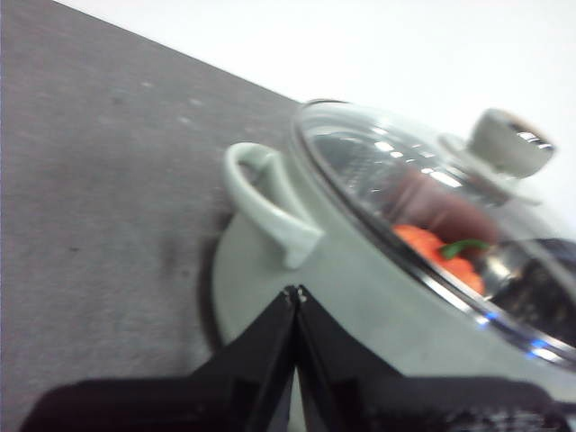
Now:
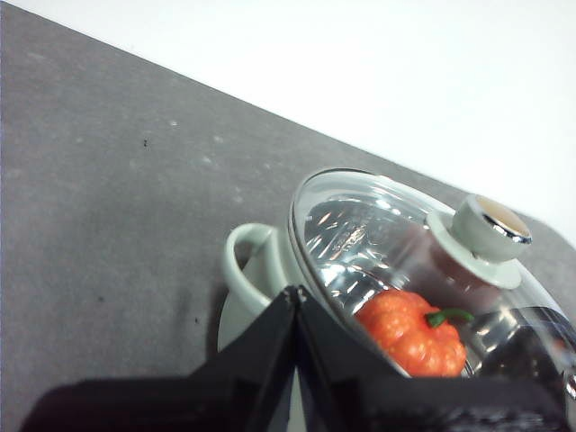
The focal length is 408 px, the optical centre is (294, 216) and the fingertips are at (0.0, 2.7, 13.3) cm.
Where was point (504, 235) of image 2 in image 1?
[530, 142]
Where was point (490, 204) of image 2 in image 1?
[510, 117]
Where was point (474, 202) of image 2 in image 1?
[494, 114]
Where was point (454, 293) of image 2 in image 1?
[470, 221]
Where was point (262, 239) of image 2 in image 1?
[264, 161]
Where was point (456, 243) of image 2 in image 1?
[477, 159]
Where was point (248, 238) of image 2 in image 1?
[249, 158]
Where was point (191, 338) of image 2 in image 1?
[181, 291]
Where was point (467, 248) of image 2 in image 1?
[489, 163]
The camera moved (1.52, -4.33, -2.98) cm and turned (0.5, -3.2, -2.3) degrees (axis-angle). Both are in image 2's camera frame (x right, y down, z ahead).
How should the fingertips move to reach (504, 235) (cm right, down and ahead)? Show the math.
Same point in image 1: (530, 142)
Lens distortion: small
With the camera's turn undone = (530, 142) rotated by (-0.5, 3.2, 2.3) degrees = (564, 153)
Parallax in y = 153 − 235 = -82 px
Pixels from centre = 153 − 216 = -63 px
Depth = (focal length × move down − pixels from centre × move ahead) ÷ parallax = (408 × (-4.33) − (-63) × (-2.98)) ÷ (-82) = (-1766.64 − 187.74) ÷ (-82) = -1954.38 ÷ (-82) = 23.8 cm
Right of the camera = (x − centre x) × depth ÷ focal length = (504 − 294) × 23.8 ÷ 408 = 12.2 cm
Down from the camera = (y − centre y) × depth ÷ focal length = (235 − 216) × 23.8 ÷ 408 = 1.1 cm
Offset = (right, down, depth) − fingertips = (12.2, 1.1, 23.8) − (0.0, 2.7, 13.3) = (12.2, -1.6, 10.5) cm
Is that point where the fingertips would close? no
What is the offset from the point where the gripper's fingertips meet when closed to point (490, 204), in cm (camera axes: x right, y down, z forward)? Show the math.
Same point in image 1: (510, 117)
Lens distortion: small
With the camera's turn undone = (510, 117) rotated by (-0.5, 3.2, 2.3) degrees = (544, 127)
Parallax in y = 127 − 204 = -77 px
Pixels from centre = 127 − 216 = -89 px
Depth = (focal length × move down − pixels from centre × move ahead) ÷ parallax = (408 × (-4.33) − (-89) × (-2.98)) ÷ (-77) = (-1766.64 − 265.22) ÷ (-77) = -2031.86 ÷ (-77) = 26.4 cm
Right of the camera = (x − centre x) × depth ÷ focal length = (490 − 294) × 26.4 ÷ 408 = 12.7 cm
Down from the camera = (y − centre y) × depth ÷ focal length = (204 − 216) × 26.4 ÷ 408 = -0.8 cm
Offset = (right, down, depth) − fingertips = (12.7, -0.8, 26.4) − (0.0, 2.7, 13.3) = (12.7, -3.5, 13.1) cm
Is that point where the fingertips would close? no
